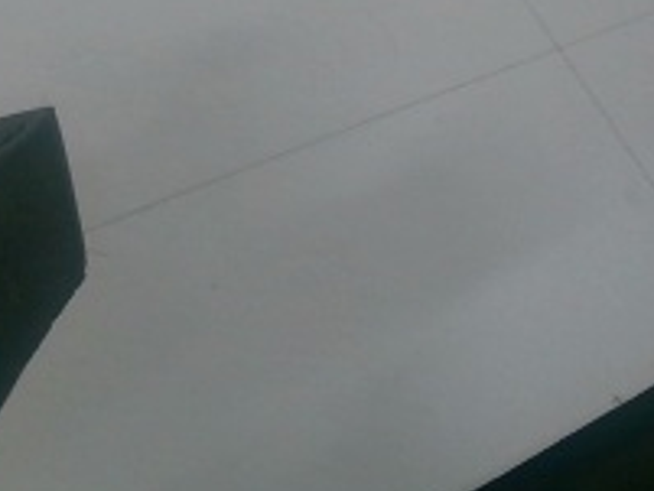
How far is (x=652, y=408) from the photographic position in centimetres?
19.5

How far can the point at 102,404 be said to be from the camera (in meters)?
0.18

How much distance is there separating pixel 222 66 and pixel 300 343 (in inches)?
3.59

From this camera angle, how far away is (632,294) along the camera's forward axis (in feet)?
0.67

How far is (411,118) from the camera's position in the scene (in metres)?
0.22

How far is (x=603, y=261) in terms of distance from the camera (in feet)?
0.68

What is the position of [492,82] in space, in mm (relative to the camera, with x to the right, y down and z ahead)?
(55, -54, 227)

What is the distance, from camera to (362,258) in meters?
0.20

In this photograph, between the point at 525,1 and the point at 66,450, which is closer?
the point at 66,450

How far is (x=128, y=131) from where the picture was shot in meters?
0.21

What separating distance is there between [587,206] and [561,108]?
0.04m

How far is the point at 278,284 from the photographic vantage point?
199mm

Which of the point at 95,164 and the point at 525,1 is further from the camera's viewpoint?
the point at 525,1

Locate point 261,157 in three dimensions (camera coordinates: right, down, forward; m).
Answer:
(-0.019, -0.026, 0.212)

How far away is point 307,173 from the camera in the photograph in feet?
0.69

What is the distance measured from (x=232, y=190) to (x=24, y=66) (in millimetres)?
75

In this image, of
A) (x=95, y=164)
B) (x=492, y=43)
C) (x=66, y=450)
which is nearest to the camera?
(x=66, y=450)

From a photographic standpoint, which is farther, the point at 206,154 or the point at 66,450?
the point at 206,154

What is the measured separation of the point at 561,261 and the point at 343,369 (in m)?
0.07

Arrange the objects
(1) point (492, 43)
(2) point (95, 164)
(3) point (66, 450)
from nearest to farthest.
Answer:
1. (3) point (66, 450)
2. (2) point (95, 164)
3. (1) point (492, 43)

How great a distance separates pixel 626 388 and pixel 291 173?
11.4 cm

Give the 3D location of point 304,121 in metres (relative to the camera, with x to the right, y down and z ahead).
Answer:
(-0.007, -0.038, 0.218)

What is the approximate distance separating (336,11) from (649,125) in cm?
11.1
